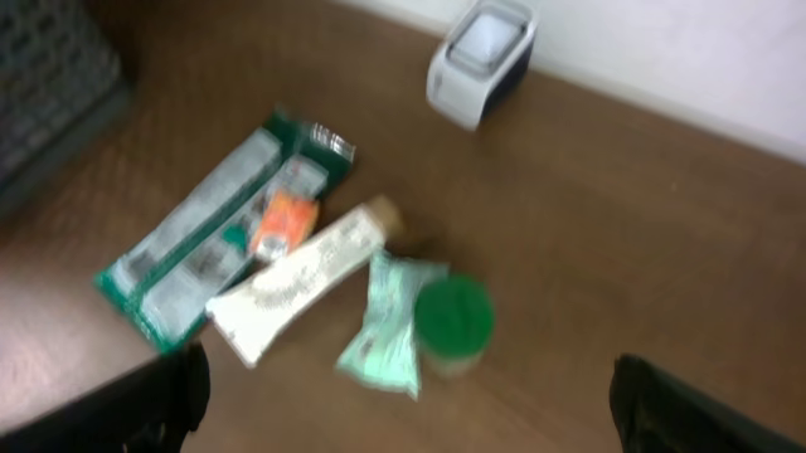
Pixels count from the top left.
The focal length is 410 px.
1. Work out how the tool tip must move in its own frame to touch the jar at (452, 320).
right 0.041m, down 0.134m, forward 0.195m
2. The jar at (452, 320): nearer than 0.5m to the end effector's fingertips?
yes
